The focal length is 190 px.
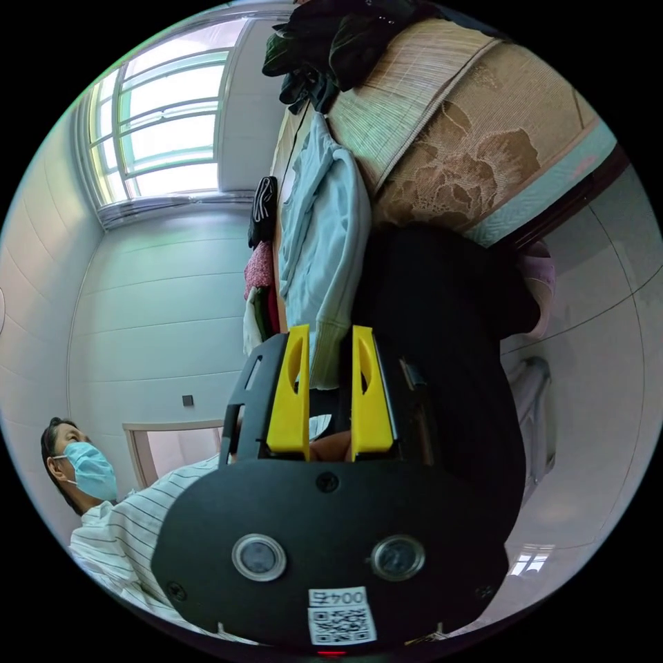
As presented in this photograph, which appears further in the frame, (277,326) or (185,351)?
(185,351)

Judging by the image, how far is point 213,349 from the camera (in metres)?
1.58

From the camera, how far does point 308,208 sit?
362 mm

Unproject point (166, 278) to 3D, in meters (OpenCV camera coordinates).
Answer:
(-1.776, -0.622, 1.533)

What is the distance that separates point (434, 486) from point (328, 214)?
367mm

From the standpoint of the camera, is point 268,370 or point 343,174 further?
point 343,174

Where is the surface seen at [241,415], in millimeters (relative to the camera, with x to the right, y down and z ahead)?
(-38, 32, 70)

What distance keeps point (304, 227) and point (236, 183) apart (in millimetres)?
2414

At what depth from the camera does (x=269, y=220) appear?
0.89 meters

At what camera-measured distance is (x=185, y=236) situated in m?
1.72

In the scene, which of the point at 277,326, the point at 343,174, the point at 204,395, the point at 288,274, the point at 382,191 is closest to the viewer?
the point at 382,191

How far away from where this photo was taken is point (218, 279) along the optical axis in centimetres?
176.3

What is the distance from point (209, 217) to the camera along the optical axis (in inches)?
74.43

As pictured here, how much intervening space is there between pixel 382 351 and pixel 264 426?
65mm

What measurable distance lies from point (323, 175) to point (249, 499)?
0.43 meters

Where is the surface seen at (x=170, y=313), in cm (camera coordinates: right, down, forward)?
(-159.4, -22.9, 147.9)

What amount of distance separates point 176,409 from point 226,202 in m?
2.43

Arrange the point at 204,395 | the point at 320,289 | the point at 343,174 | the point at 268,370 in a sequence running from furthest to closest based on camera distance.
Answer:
the point at 204,395, the point at 320,289, the point at 343,174, the point at 268,370

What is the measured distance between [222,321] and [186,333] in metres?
0.37

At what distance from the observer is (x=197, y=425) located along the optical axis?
135.5cm

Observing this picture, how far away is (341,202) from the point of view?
25.4 centimetres

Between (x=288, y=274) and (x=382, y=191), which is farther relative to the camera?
(x=288, y=274)

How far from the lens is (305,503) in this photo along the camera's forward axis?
40 mm
